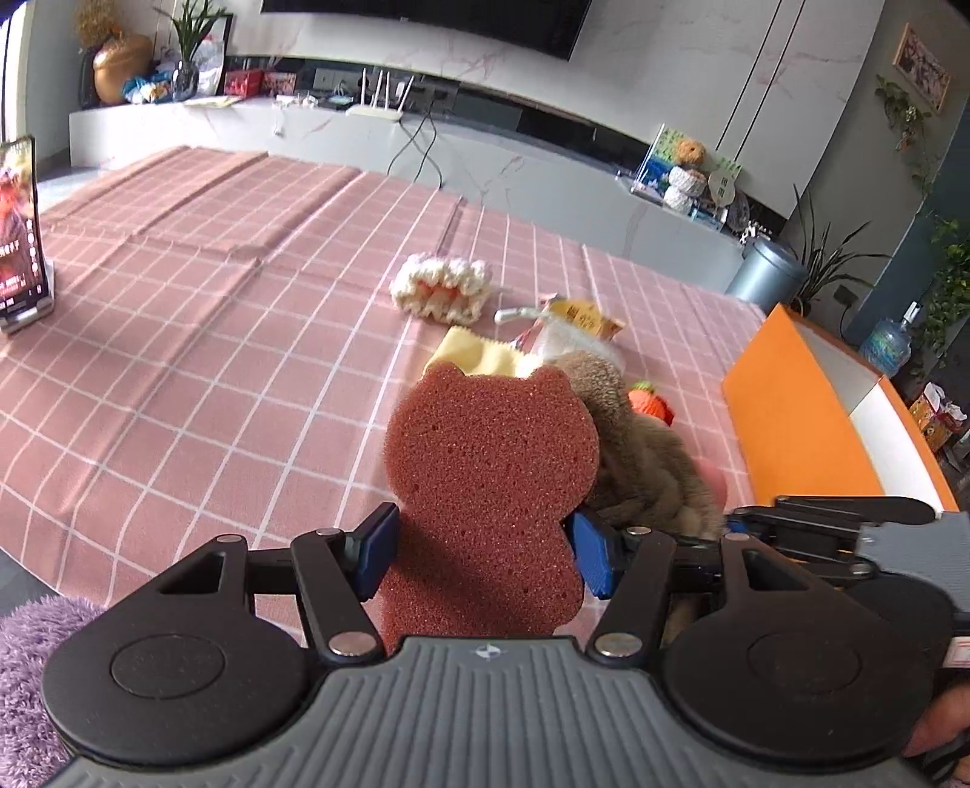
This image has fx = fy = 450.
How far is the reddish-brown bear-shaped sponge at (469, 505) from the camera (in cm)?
13.2
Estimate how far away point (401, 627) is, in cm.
12.7
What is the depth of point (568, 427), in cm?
13.0
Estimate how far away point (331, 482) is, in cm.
24.5
